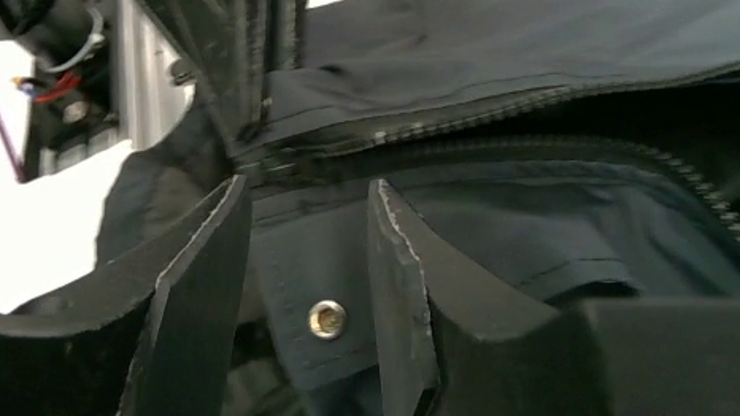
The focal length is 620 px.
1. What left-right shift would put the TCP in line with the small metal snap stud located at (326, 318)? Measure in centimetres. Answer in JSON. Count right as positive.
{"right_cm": 0.4}
